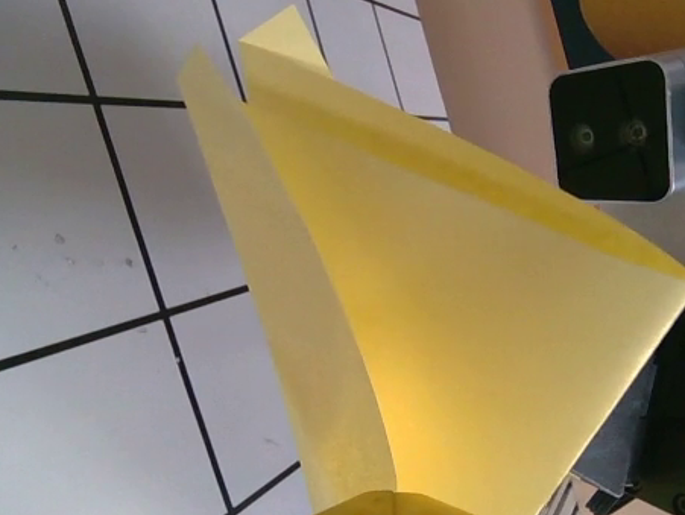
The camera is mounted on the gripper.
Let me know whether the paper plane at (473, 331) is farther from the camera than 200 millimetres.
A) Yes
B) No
B

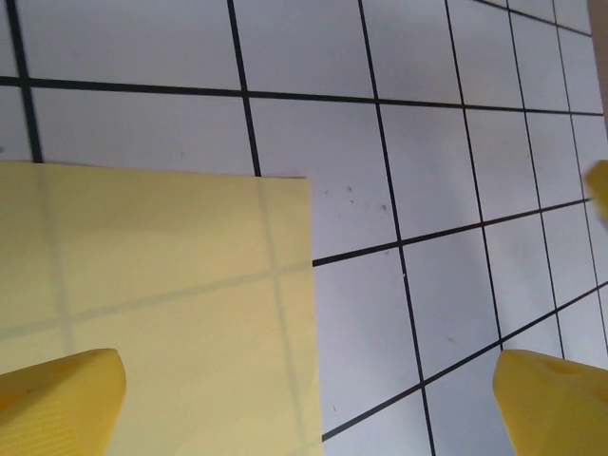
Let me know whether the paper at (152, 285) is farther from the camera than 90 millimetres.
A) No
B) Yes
B

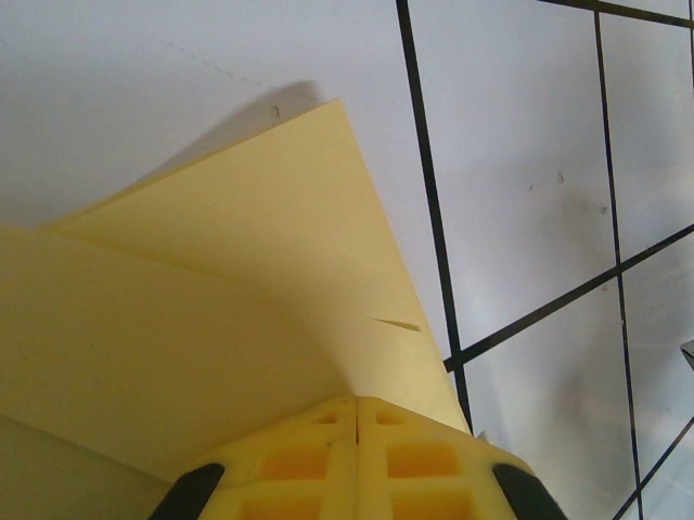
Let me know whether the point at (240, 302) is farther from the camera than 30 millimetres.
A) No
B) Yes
B

